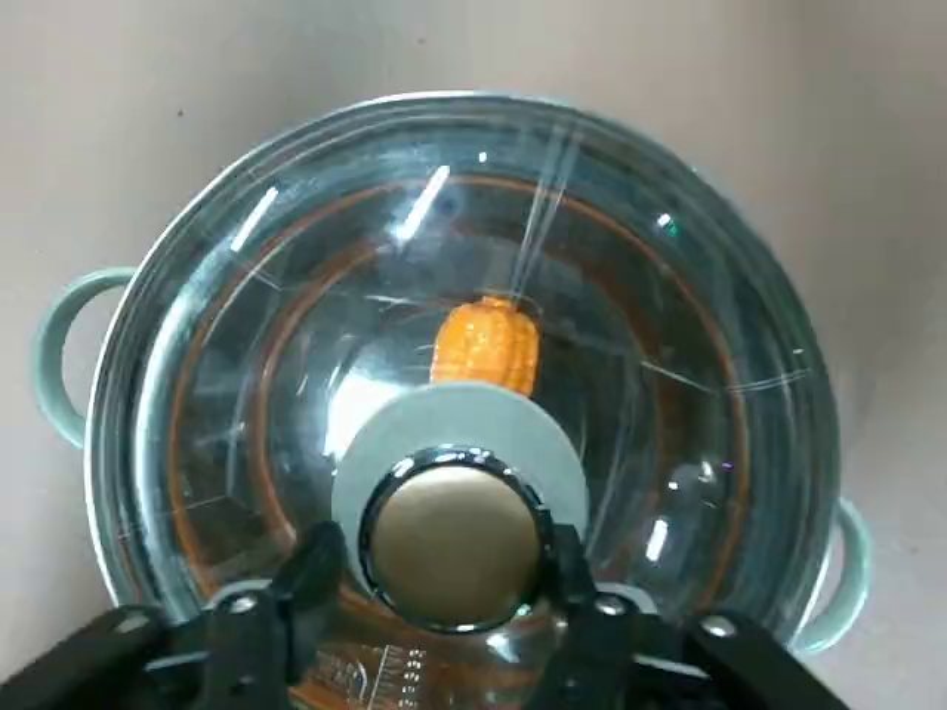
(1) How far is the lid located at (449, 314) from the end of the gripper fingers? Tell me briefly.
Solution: Around 8.3 centimeters to the lid.
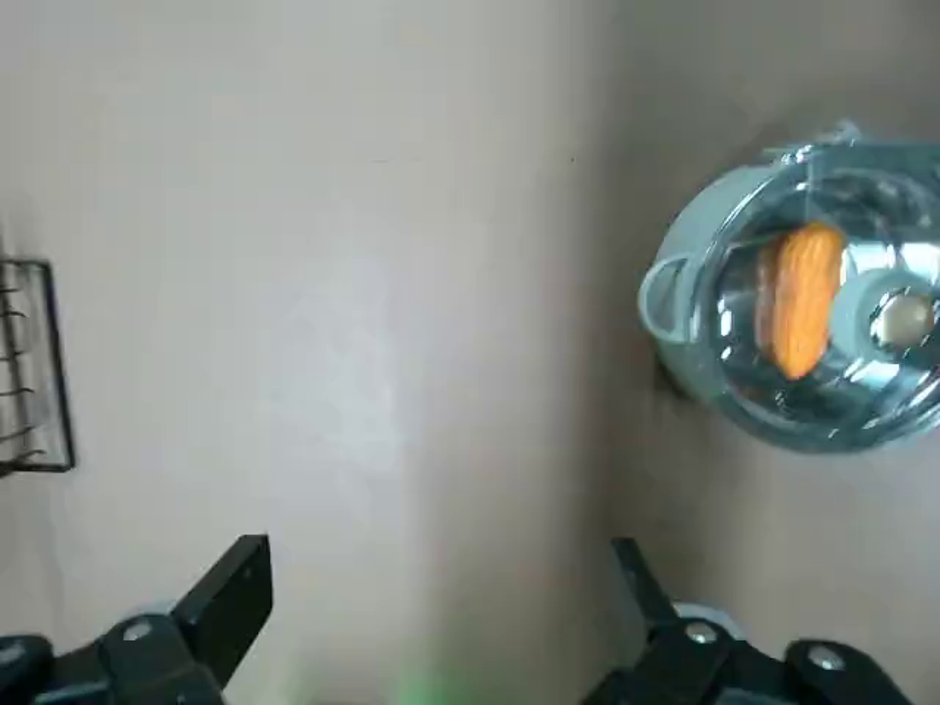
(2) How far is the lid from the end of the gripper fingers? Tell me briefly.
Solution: Around 44.1 centimeters to the lid.
